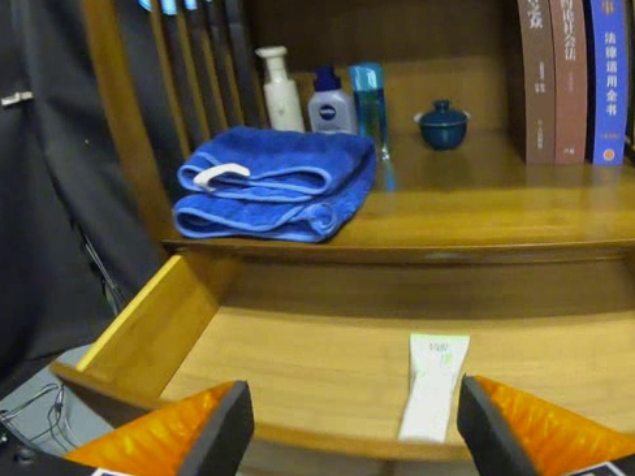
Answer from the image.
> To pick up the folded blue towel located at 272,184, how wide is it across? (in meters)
0.20 meters
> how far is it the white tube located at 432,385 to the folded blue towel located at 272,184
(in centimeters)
25 centimeters
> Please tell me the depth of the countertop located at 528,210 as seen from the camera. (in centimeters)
38 centimeters
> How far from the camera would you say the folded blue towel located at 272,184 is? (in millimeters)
391 millimeters
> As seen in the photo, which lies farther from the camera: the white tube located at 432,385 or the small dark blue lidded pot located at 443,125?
the small dark blue lidded pot
